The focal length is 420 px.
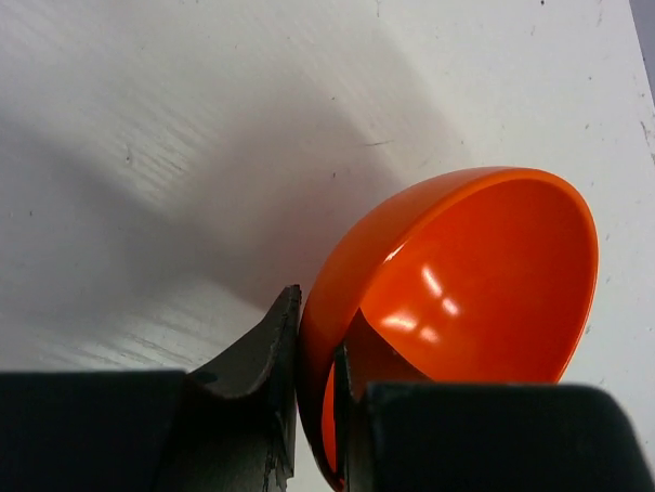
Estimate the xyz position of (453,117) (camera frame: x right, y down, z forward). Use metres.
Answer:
(0.060, -0.061, 0.200)

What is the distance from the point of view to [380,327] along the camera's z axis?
0.168m

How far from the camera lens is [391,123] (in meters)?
0.181

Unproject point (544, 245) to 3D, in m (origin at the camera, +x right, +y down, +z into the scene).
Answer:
(0.077, 0.000, 0.147)

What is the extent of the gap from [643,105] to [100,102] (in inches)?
13.88

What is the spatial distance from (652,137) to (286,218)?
322 millimetres

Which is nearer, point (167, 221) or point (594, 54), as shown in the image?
point (167, 221)

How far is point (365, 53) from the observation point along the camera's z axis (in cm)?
16.6

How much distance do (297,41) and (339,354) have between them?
11.4 cm

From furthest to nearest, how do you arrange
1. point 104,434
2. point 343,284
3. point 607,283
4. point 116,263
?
point 607,283 → point 116,263 → point 343,284 → point 104,434

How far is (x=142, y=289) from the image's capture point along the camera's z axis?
14.3 cm

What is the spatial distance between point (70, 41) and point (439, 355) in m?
0.162

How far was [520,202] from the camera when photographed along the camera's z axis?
5.49 inches

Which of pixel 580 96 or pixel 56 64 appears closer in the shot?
pixel 56 64

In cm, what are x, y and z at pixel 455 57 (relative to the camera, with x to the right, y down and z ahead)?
(5.9, -8.6, 19.1)

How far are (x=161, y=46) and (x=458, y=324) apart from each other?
145 millimetres

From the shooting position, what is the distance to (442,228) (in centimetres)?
15.4

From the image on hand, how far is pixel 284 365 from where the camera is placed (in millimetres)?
88

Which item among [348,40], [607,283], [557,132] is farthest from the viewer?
[607,283]

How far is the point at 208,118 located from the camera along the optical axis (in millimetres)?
140

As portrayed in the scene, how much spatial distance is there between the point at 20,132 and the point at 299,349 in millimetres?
95

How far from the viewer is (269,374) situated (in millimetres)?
76

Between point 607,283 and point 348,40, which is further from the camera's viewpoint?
point 607,283
